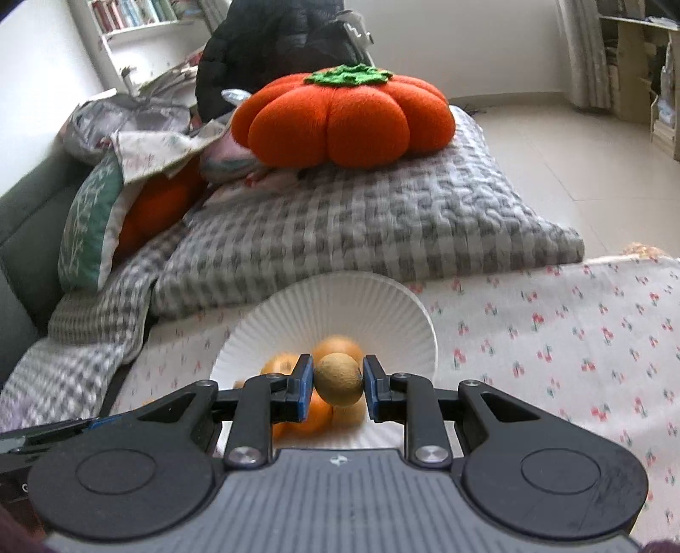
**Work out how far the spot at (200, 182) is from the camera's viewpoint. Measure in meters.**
0.622 m

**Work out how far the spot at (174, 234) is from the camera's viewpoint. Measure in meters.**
0.572 m

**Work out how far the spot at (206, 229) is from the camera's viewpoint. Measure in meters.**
0.477 m

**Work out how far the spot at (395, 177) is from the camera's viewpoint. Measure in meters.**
0.387 m

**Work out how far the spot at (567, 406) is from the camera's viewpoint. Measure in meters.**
0.190 m

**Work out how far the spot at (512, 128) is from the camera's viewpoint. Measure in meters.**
1.431 m

